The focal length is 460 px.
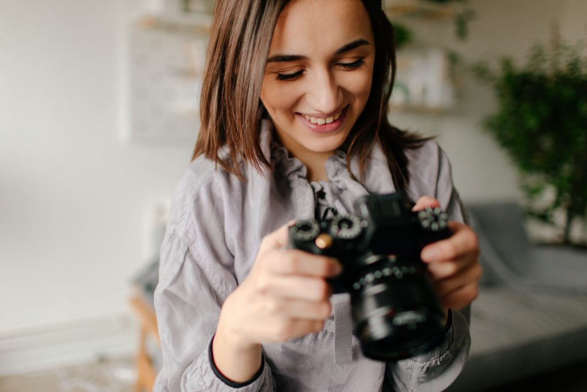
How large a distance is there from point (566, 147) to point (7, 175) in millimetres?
2394

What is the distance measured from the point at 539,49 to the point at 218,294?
215 centimetres

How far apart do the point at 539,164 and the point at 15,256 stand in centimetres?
237

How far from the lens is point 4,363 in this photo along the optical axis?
1.69 m

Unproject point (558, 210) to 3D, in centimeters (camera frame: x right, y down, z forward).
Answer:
(138, 8, 240)

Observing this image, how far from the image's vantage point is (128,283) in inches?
77.2

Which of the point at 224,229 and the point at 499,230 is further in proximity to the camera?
the point at 499,230

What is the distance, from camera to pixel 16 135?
1.67 metres

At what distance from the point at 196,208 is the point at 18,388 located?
150 cm

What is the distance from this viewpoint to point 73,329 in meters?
1.86

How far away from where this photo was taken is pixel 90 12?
179cm

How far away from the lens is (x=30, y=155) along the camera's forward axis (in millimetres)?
1713

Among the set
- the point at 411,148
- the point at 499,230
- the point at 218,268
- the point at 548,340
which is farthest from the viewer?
the point at 499,230

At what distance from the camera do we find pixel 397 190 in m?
0.62

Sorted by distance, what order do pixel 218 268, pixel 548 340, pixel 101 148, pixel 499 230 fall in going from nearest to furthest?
1. pixel 218 268
2. pixel 548 340
3. pixel 101 148
4. pixel 499 230

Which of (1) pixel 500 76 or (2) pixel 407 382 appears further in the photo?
(1) pixel 500 76

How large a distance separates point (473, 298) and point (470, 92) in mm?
2480

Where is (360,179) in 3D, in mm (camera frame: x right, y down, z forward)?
(92, -22, 628)

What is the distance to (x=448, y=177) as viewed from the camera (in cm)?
65

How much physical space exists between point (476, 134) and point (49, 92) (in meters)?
2.22

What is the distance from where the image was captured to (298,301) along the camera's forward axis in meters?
0.39

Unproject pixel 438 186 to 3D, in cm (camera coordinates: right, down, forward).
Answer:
(20, -1, 65)
